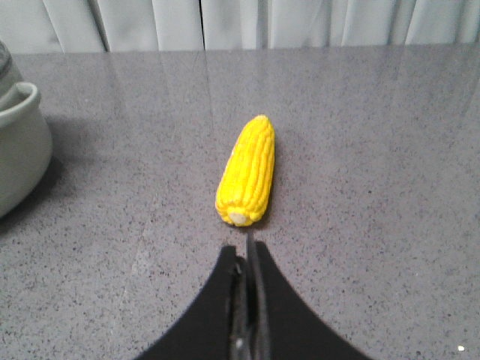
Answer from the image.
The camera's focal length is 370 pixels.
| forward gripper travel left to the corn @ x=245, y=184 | 23 cm |
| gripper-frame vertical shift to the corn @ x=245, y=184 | 7 cm down |
